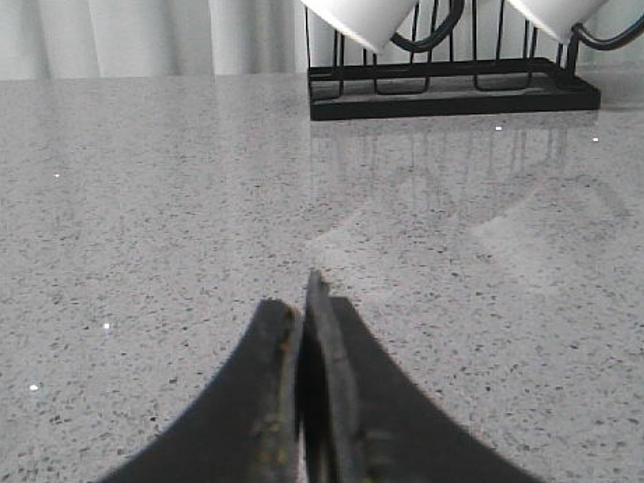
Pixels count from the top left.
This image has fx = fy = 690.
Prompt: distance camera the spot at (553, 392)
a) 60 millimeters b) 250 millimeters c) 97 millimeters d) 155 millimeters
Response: b

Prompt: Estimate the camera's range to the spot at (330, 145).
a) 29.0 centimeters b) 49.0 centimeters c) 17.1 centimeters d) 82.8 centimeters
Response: b

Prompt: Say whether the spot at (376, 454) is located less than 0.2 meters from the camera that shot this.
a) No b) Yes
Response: b

